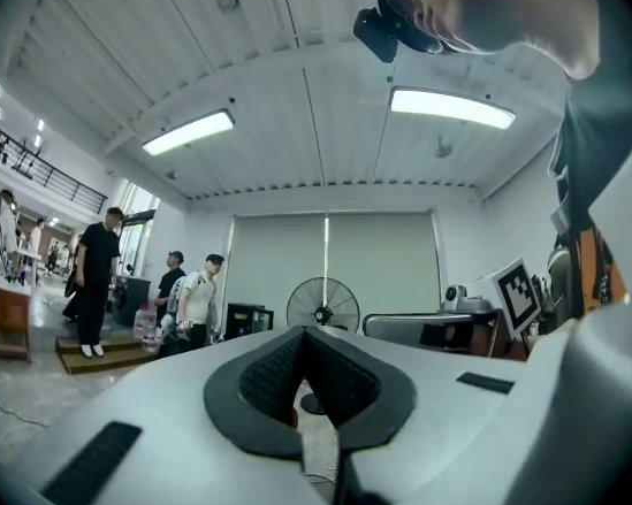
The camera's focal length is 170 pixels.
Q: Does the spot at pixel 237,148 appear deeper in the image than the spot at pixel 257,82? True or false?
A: true
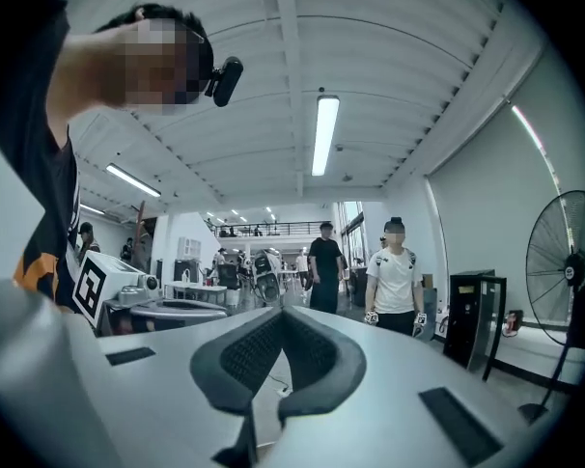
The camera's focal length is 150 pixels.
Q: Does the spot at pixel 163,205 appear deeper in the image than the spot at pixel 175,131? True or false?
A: true
